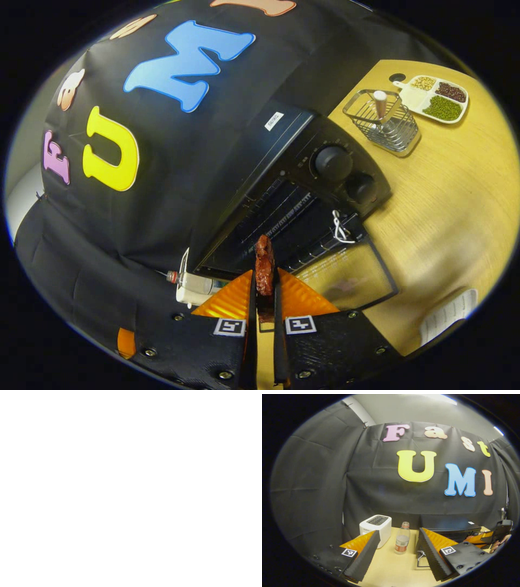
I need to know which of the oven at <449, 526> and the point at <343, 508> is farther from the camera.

point at <343, 508>

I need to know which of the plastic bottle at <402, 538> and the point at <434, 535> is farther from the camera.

plastic bottle at <402, 538>

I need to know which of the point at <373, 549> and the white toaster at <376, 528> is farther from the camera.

white toaster at <376, 528>

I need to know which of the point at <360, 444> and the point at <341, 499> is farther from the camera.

point at <360, 444>

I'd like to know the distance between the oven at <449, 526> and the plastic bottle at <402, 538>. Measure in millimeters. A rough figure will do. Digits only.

236

